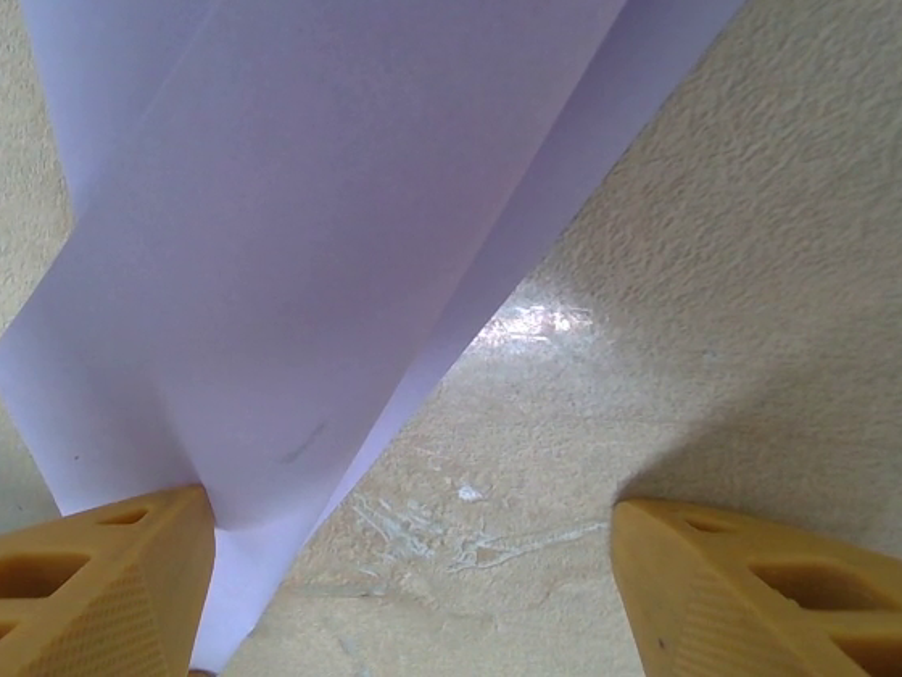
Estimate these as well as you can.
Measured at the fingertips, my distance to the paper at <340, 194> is 51 mm.
